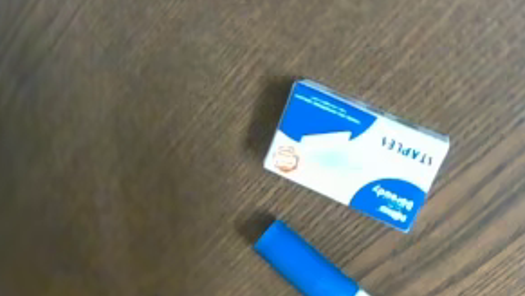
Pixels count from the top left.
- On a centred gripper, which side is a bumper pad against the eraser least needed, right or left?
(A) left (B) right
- (A)
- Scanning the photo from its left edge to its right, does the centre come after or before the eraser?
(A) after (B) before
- (B)
